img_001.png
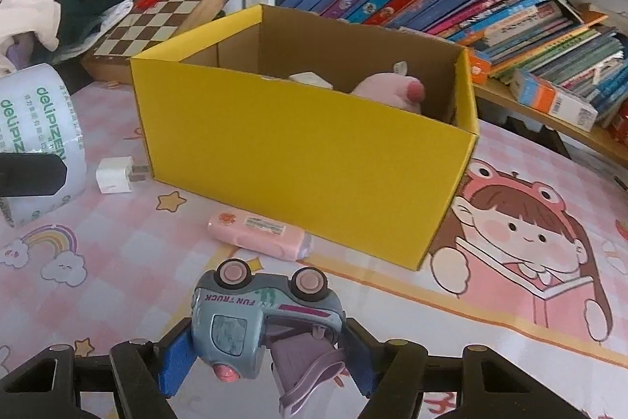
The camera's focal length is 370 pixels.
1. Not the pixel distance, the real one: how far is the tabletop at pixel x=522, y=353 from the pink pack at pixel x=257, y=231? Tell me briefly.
Around 0.211 m.
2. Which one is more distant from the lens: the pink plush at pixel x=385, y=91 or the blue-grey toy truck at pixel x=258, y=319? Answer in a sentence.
The pink plush is further away.
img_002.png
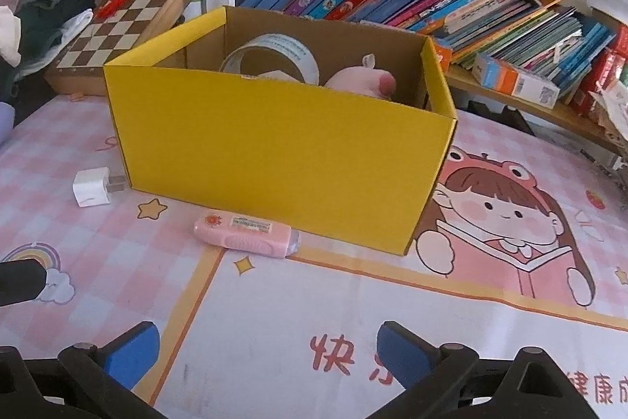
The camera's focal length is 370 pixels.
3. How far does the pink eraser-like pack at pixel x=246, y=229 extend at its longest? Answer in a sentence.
I make the pink eraser-like pack at pixel x=246, y=229 about 0.073 m.
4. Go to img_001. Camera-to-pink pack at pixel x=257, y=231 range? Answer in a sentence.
The pink pack at pixel x=257, y=231 sits about 0.251 m away.
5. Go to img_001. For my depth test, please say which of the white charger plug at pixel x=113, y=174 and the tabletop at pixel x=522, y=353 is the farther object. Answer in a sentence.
It's the white charger plug.
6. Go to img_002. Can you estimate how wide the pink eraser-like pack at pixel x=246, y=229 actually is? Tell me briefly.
Best guess: 0.025 m.
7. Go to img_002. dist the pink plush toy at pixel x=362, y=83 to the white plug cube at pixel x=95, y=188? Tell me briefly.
Looks like 0.254 m.
